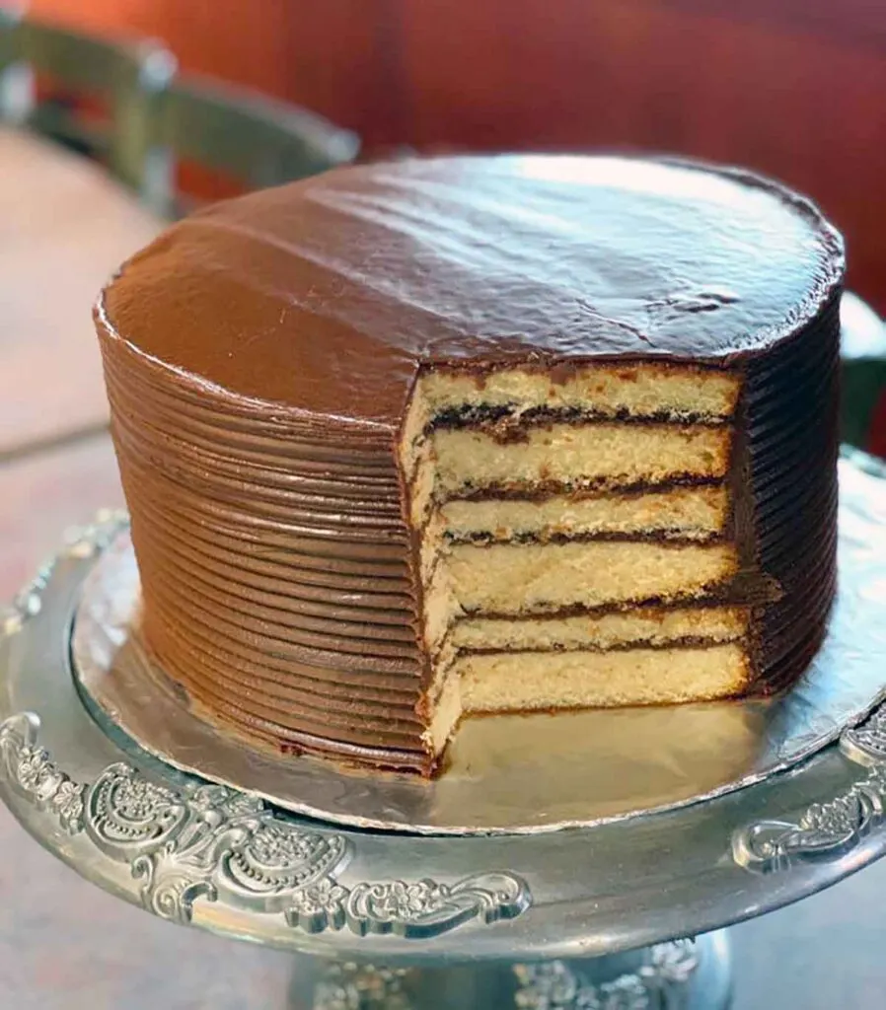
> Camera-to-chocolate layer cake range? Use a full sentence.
In this image, the depth of the chocolate layer cake is roughly 60.4 cm.
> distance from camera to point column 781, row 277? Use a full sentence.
Point column 781, row 277 sits 61.7 cm from the camera.
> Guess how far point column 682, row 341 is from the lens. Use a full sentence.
The distance from the camera to point column 682, row 341 is 58.1 cm.
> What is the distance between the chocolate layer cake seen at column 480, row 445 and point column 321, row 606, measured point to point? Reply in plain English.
Straight-line distance, the chocolate layer cake seen at column 480, row 445 to point column 321, row 606: 7.2 cm.
